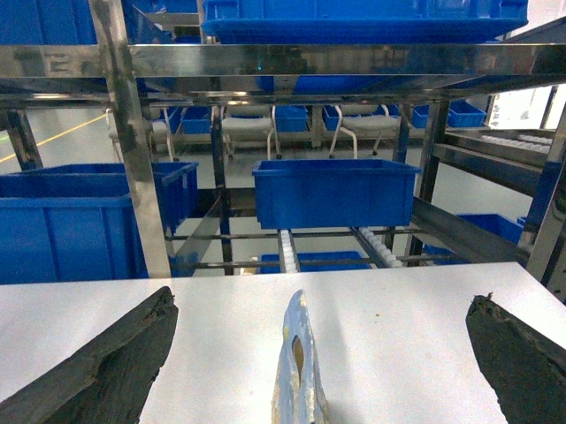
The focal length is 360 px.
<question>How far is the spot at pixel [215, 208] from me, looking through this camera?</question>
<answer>Depth: 112 cm.</answer>
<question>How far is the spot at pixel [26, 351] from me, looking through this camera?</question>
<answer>Depth: 45 cm.</answer>
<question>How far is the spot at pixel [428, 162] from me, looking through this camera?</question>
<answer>Depth: 122 cm.</answer>
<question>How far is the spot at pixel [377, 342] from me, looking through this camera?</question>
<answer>Depth: 45 cm.</answer>
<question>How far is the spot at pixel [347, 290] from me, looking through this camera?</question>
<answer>Depth: 55 cm.</answer>
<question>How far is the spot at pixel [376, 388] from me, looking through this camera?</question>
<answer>Depth: 39 cm.</answer>
